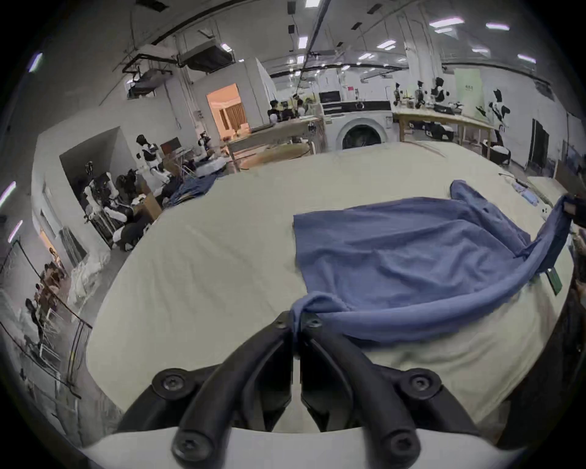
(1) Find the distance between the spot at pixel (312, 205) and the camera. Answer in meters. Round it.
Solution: 0.47 m
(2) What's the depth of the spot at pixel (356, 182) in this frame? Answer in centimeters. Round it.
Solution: 52 cm
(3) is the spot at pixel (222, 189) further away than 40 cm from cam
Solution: yes
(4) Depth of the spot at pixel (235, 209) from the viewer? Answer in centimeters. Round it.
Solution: 55 cm
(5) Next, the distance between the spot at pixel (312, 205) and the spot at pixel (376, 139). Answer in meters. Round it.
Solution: 1.15 m
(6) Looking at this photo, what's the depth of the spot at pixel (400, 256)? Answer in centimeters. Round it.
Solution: 27 cm
